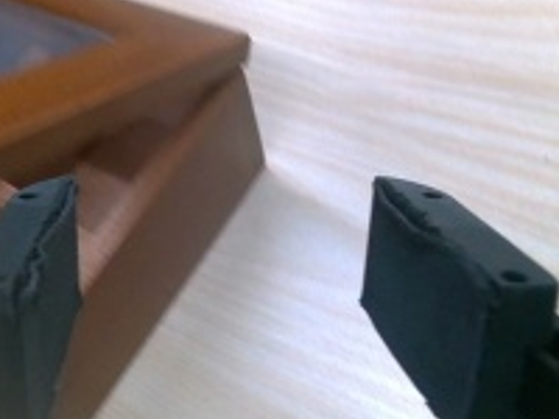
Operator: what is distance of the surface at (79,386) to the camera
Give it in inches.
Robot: Approximately 6.7 inches
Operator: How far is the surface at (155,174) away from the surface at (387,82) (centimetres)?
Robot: Approximately 10.2 centimetres
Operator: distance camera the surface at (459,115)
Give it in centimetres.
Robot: Approximately 21.9 centimetres
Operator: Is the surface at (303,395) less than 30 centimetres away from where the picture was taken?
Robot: Yes
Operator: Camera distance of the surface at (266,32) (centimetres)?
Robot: Approximately 24.9 centimetres
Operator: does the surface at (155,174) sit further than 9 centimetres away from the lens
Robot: Yes
